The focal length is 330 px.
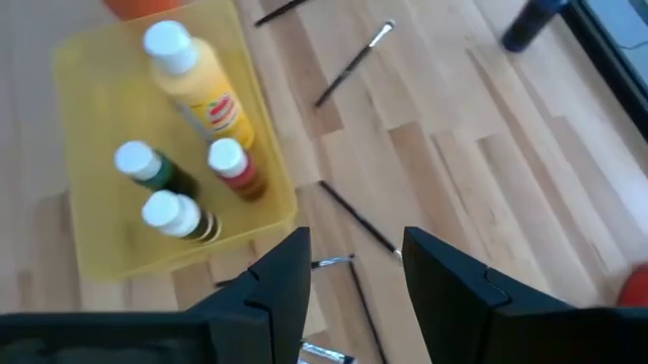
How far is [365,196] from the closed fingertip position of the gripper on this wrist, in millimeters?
251

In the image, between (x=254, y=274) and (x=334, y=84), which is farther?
(x=334, y=84)

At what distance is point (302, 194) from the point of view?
0.36 meters

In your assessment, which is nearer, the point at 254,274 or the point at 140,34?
the point at 254,274

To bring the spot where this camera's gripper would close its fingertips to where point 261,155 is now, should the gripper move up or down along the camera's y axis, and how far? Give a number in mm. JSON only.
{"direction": "up", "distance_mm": 50}

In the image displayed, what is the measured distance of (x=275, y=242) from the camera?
0.34 m

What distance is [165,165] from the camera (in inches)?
11.18

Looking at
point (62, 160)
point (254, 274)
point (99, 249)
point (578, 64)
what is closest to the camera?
point (254, 274)

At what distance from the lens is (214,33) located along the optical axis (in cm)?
38.3

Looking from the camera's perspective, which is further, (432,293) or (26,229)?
(26,229)

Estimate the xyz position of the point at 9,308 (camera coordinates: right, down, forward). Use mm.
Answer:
(-321, 126, 324)

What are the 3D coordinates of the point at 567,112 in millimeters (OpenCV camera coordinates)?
(284, -84, 388)

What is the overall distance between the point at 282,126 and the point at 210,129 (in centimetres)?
10.3

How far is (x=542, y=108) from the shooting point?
39.0 centimetres

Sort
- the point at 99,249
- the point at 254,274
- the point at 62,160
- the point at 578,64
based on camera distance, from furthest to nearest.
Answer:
the point at 578,64 → the point at 62,160 → the point at 99,249 → the point at 254,274

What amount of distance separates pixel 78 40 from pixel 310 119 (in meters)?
0.26

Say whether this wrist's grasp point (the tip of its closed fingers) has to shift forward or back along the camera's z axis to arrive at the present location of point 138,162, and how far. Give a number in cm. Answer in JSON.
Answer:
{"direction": "forward", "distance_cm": 15.1}

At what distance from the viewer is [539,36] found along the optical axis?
1.371 feet

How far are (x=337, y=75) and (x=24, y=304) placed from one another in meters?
0.41

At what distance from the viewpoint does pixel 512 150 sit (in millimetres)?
375

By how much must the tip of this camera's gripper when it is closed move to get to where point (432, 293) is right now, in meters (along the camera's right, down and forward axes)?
(0.015, 0.009, -0.029)

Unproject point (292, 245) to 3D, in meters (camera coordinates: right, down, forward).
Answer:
(-0.010, 0.017, 0.088)

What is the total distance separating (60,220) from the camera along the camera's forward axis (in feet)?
1.14

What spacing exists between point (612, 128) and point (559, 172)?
9.1 centimetres

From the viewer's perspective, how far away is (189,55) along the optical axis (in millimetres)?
226

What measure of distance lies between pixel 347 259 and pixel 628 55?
417 mm

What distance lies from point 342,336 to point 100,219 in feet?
0.87
